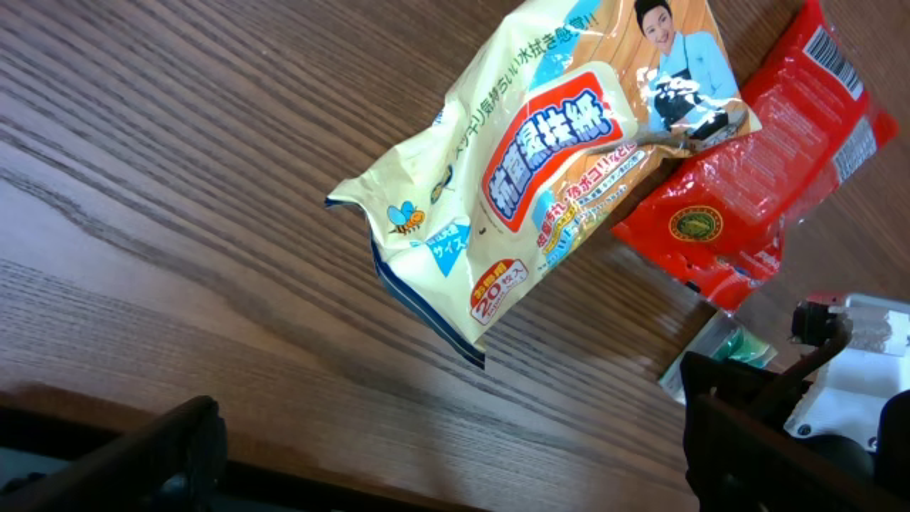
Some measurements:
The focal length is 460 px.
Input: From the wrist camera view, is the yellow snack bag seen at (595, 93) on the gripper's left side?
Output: No
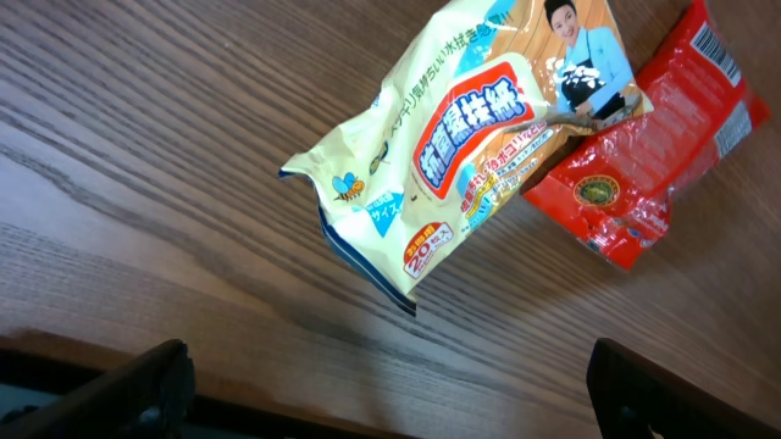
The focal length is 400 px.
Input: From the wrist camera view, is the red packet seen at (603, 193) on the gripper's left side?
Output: No
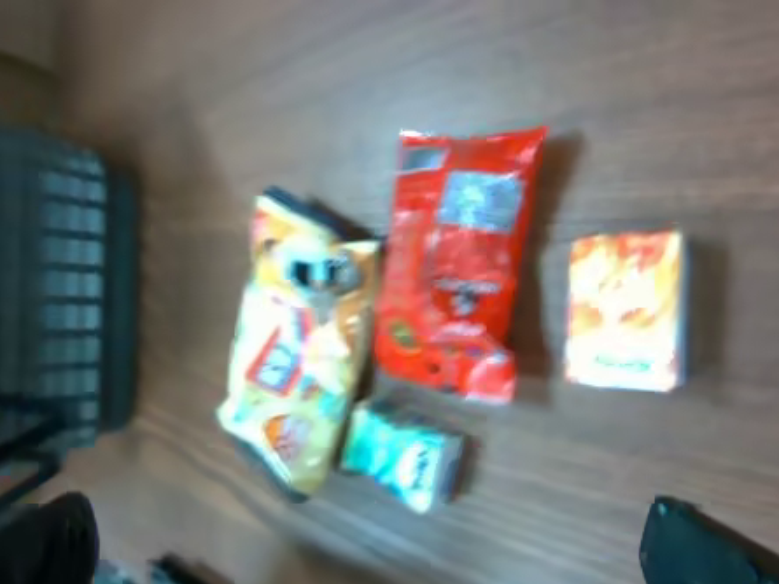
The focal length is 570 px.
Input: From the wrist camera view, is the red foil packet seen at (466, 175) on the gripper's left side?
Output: No
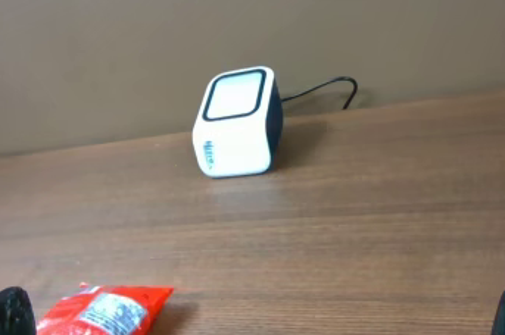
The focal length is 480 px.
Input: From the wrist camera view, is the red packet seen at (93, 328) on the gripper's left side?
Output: Yes
